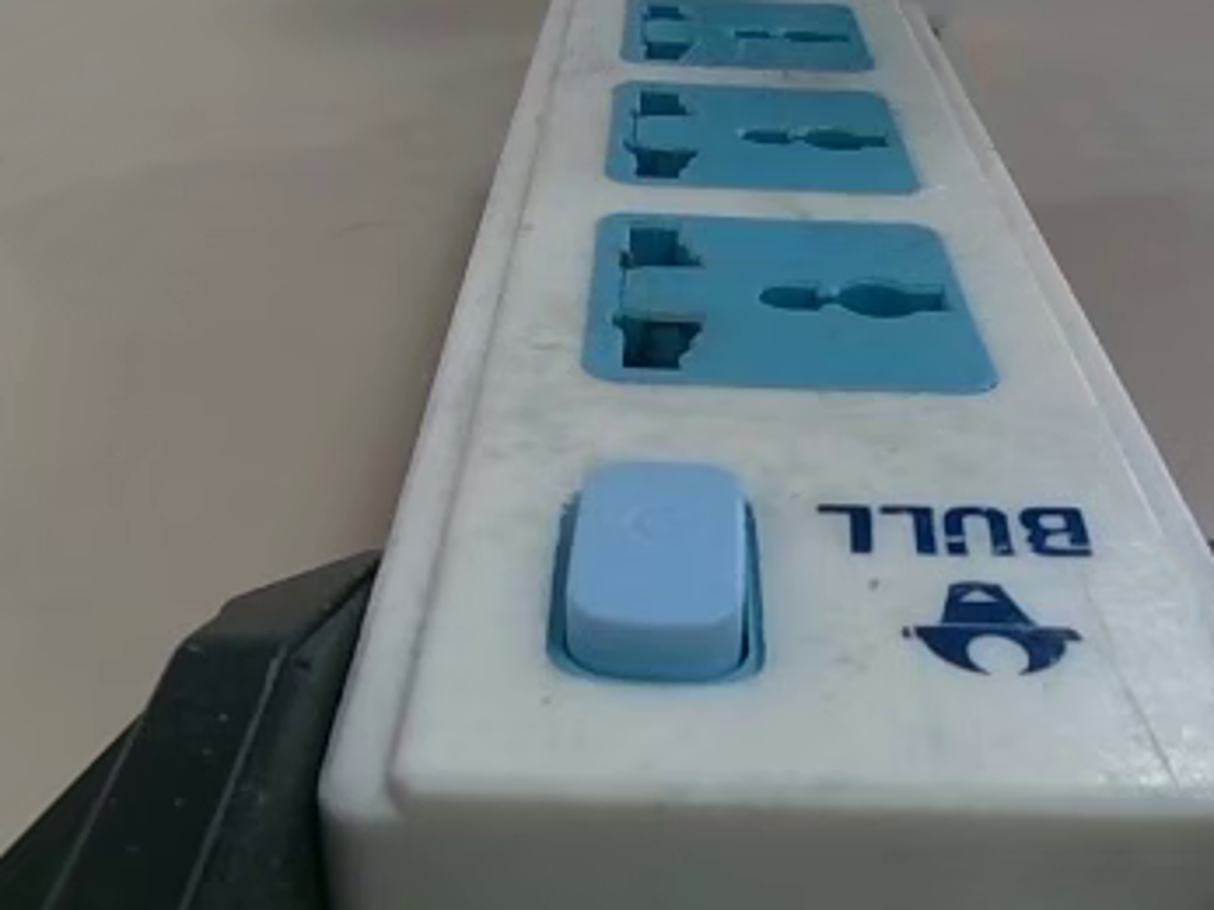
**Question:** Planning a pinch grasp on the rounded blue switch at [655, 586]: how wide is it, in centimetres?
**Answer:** 1.1

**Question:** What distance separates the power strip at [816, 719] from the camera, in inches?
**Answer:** 3.1

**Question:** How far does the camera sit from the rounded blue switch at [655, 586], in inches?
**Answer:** 3.2

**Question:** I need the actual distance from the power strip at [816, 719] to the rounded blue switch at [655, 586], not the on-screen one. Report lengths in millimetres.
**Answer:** 12

